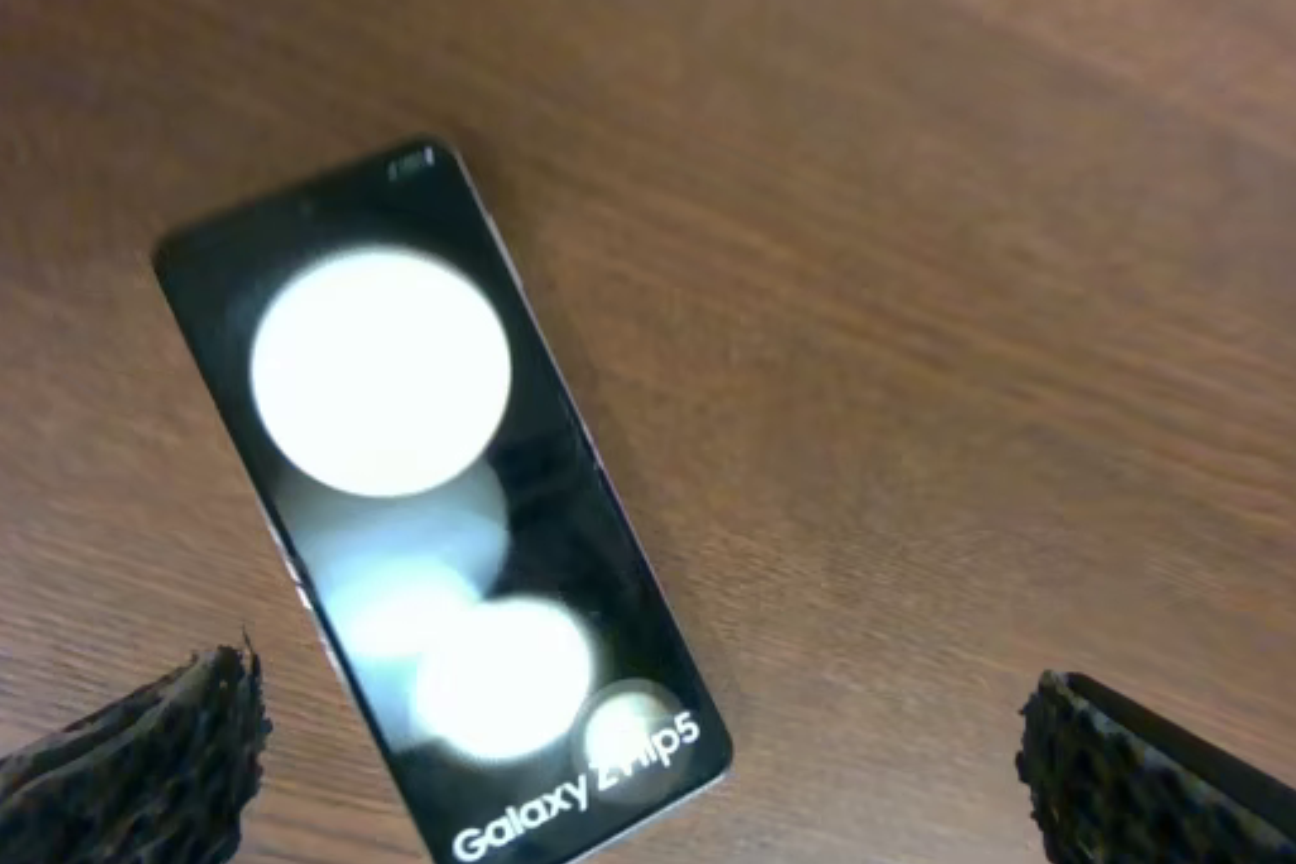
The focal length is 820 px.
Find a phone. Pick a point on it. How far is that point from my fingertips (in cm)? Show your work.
Where the fingertips would meet: at (652, 711), depth ≈ 9.5 cm
Phone: at (476, 584), depth ≈ 18.5 cm
Ahead = object depth − fingertip depth = 18.5 − 9.5 = 9.0 cm
Right of the fingertips ≈ -4.1 cm
Down from the fingertips ≈ 0.3 cm
Total distance = √(ahead² + right² + down²) = √(9.0² + (-4.1)² + 0.3²) = 9.9 cm
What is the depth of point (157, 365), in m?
0.189
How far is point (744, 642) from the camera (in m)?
0.204
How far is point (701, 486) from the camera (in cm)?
20.7
